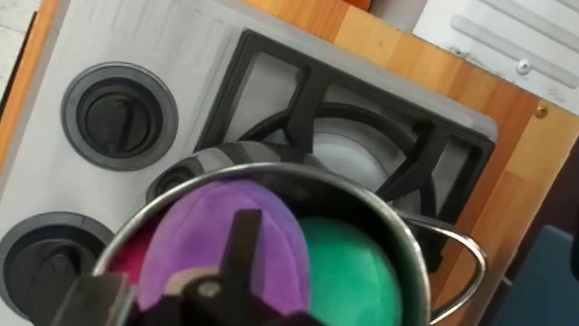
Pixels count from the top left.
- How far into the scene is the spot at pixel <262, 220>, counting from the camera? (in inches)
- Roughly 5.7 in.
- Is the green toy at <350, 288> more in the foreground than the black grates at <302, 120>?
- yes
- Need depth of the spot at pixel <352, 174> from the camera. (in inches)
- It's about 9.9 in away.
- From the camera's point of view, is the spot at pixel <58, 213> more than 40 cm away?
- no
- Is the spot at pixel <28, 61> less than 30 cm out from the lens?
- yes
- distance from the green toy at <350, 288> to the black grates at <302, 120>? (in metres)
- Best guess: 0.087 m.
